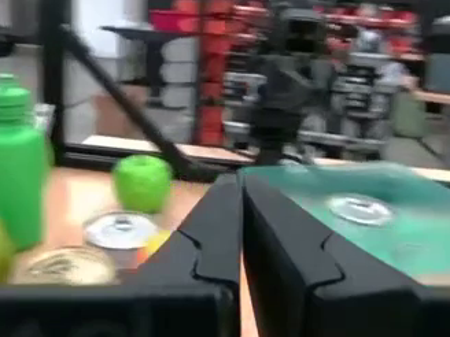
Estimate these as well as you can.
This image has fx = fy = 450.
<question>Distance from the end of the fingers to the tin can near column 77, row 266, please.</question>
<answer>About 34.1 centimeters.</answer>
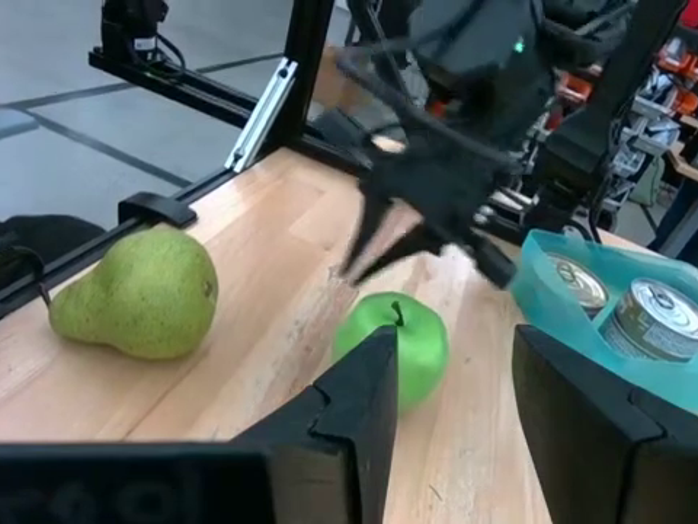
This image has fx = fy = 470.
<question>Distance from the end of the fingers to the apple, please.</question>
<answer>About 20.3 centimeters.</answer>
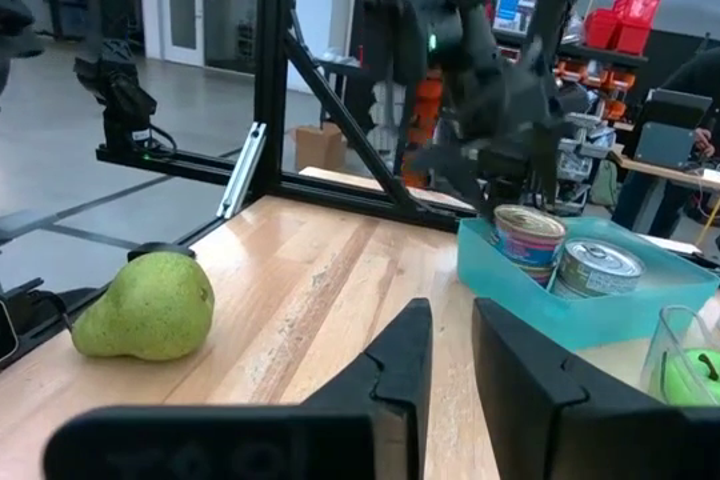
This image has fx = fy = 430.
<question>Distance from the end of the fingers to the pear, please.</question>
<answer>About 26.4 centimeters.</answer>
